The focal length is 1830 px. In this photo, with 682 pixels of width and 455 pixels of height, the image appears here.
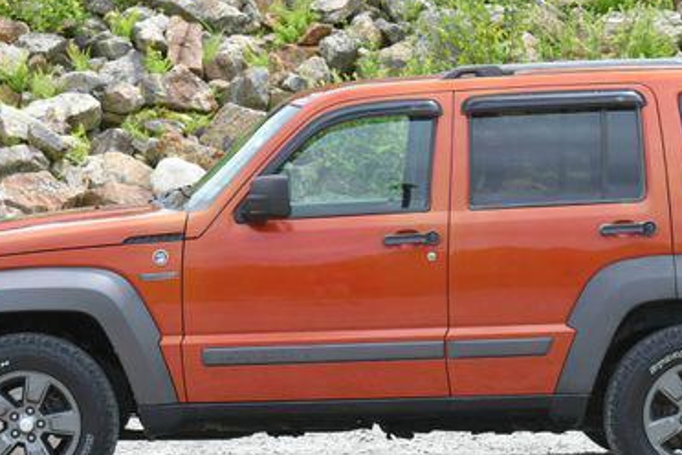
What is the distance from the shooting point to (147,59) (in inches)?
661

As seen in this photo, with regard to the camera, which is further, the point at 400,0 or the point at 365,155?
the point at 400,0

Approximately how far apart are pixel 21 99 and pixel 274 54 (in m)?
2.35

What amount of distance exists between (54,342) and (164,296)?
1.63 ft

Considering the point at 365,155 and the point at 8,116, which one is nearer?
the point at 365,155

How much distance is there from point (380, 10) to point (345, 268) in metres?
10.4

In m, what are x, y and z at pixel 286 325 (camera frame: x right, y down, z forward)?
(-0.22, 0.40, 7.53)

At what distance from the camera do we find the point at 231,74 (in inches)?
665

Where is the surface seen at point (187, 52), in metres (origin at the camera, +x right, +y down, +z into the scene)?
(-1.42, -1.63, 16.99)

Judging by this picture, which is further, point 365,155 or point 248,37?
point 248,37

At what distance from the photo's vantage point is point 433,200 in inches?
299

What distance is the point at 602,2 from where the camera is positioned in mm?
17374

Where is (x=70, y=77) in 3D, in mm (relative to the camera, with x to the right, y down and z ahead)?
(-2431, -1344, 16480)

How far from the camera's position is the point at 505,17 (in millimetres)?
16275

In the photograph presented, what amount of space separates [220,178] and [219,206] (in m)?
0.25

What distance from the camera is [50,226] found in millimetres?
7723

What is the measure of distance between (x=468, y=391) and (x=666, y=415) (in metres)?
0.84

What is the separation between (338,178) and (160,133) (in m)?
8.48

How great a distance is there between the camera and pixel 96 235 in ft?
24.8

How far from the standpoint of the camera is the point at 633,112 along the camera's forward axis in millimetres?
7705

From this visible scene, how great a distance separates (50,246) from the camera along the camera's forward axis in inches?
299
